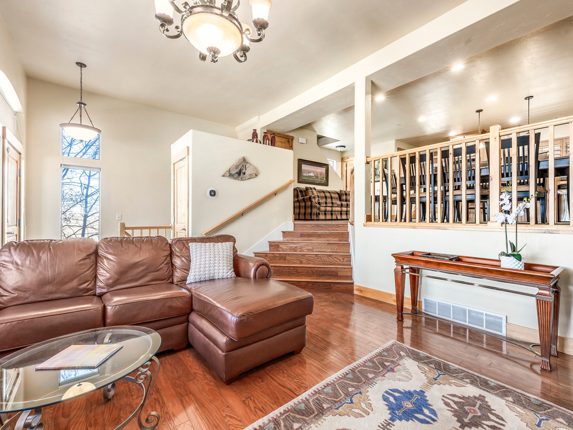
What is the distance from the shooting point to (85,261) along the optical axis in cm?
234

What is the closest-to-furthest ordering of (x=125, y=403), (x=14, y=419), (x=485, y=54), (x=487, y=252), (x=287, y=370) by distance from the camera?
(x=14, y=419), (x=125, y=403), (x=287, y=370), (x=487, y=252), (x=485, y=54)

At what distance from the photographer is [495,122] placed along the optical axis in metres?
5.93

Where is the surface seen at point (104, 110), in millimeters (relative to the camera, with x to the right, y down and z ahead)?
(-3294, -1899, 4959)

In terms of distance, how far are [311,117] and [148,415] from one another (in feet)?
16.0

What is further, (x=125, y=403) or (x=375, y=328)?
(x=375, y=328)

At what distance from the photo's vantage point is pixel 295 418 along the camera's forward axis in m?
1.42

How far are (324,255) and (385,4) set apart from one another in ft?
10.3

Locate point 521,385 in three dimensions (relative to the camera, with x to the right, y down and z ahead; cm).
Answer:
(150, 109, 165)

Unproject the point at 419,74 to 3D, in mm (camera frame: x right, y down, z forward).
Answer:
(1782, -1876, 3504)

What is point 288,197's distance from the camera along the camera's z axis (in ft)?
17.2

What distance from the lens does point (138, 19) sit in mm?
3020

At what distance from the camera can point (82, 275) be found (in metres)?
2.29

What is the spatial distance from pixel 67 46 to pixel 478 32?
4.89 metres

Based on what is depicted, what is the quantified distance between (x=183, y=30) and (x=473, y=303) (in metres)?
3.35

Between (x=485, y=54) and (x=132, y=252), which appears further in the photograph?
(x=485, y=54)

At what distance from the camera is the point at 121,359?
1.31 m

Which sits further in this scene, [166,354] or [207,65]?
[207,65]

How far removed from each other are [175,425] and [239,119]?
5766 mm

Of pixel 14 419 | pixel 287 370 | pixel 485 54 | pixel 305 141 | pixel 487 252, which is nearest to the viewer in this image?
pixel 14 419

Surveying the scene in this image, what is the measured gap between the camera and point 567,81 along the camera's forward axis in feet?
13.1

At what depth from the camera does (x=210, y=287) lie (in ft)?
7.57

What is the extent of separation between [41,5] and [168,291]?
326 cm
